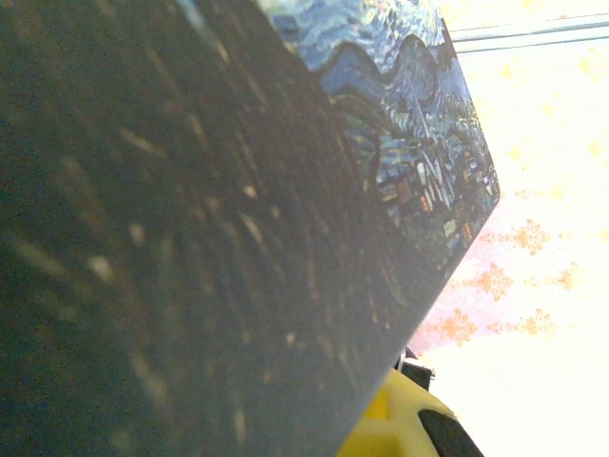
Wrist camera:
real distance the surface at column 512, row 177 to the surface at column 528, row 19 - 25.8 cm
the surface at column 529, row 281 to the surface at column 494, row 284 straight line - 5.4 cm
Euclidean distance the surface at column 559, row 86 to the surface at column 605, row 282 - 32.9 cm
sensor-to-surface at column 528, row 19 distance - 60.7 cm
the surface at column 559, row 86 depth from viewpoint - 62.4 cm
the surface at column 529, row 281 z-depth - 59.4 cm
